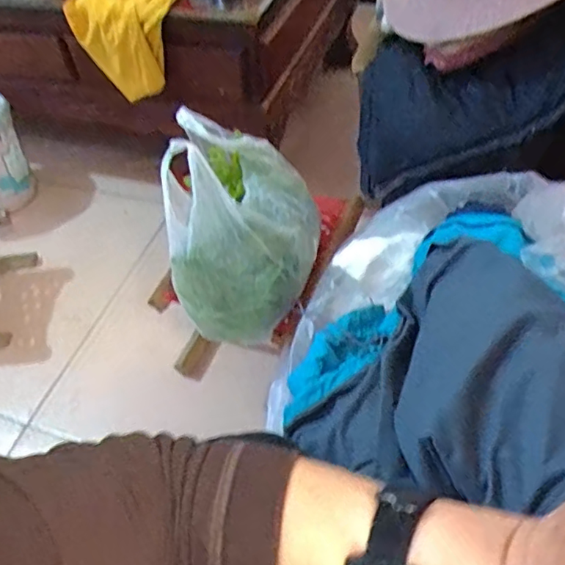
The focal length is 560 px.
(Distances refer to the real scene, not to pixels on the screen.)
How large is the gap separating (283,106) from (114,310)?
1.777 feet

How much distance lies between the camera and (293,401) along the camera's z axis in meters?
0.664

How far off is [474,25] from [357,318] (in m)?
0.521

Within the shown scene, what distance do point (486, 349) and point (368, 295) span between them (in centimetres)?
23.2

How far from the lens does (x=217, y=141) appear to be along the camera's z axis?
0.842 metres

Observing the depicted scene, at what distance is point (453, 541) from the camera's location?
0.809 ft

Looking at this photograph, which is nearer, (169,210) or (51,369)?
(169,210)

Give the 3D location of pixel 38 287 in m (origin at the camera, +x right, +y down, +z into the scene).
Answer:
(-0.530, 0.010, 1.207)

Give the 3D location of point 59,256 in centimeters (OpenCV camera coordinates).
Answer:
(-54.1, -6.3, 134.5)

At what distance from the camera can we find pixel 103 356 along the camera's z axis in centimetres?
103.9

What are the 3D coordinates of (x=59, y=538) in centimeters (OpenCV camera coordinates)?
(-9.5, 10.9, 23.7)

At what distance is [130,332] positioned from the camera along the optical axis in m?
1.053

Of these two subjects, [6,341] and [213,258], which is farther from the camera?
[6,341]

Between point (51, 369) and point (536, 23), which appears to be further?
point (51, 369)

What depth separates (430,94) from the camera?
95.8cm

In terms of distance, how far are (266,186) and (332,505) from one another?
61.7 cm

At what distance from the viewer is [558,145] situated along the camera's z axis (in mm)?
853

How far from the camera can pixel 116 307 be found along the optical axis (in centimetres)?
108.2

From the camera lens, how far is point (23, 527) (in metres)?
0.230

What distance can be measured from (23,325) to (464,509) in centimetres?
104.3

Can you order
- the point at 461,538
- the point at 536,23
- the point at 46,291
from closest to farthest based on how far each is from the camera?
1. the point at 461,538
2. the point at 536,23
3. the point at 46,291

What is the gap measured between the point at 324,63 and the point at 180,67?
26.75 inches

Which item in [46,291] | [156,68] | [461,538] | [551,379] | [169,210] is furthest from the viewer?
[46,291]
